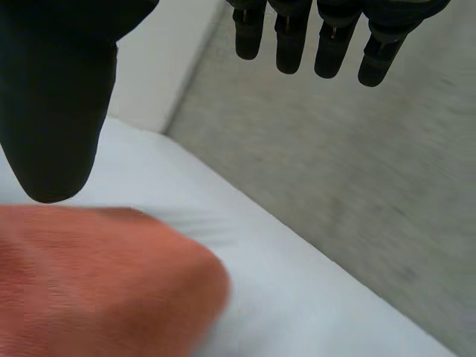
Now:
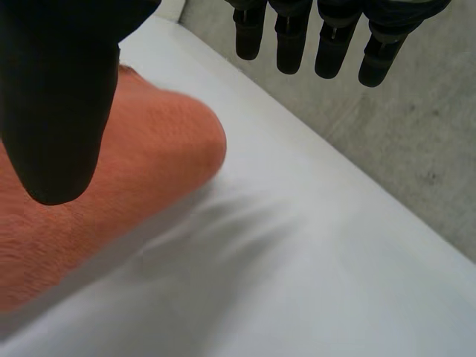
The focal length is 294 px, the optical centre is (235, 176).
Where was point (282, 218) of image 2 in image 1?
[268, 332]
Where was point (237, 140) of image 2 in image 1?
[221, 249]
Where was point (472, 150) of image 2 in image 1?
[438, 246]
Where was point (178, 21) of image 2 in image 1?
[165, 132]
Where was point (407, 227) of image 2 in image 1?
[394, 327]
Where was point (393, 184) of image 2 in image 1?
[373, 281]
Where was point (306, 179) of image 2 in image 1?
[289, 285]
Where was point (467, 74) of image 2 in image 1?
[417, 179]
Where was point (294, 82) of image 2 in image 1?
[271, 186]
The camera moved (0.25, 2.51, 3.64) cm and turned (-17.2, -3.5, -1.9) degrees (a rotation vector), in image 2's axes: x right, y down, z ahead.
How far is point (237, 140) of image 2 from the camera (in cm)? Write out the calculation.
In image 1: (221, 249)
Lens distortion: small
With the camera's turn undone = (221, 249) rotated by (17.2, 3.5, 1.9) degrees = (238, 159)
Disparity in y = 159 - 140 = 19 px
Pixels from centre = 159 - 176 = -17 px
Depth = (focal length * move down - pixels from centre * move ahead) / disparity = (294 * 2.51 - (-17) * 3.64) / 19 = (737.94 - (-61.88)) / 19 = 799.82 / 19 = 42.1 cm
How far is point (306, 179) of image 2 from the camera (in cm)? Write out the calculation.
In image 1: (289, 285)
Lens distortion: small
With the camera's turn undone = (289, 285) rotated by (17.2, 3.5, 1.9) degrees = (302, 195)
Disparity in y = 195 - 179 = 16 px
Pixels from centre = 195 - 176 = 19 px
Depth = (focal length * move down - pixels from centre * move ahead) / disparity = (294 * 2.51 - 19 * 3.64) / 16 = (737.94 - 69.16) / 16 = 668.78 / 16 = 41.8 cm
